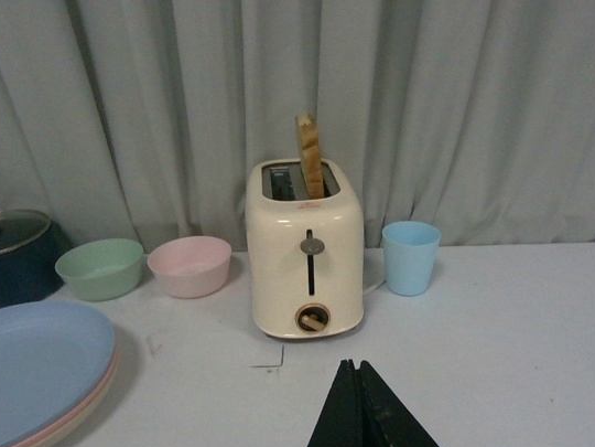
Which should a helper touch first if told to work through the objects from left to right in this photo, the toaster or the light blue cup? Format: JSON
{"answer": "the toaster"}
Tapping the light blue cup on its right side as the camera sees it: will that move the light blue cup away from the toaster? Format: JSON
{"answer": "no"}
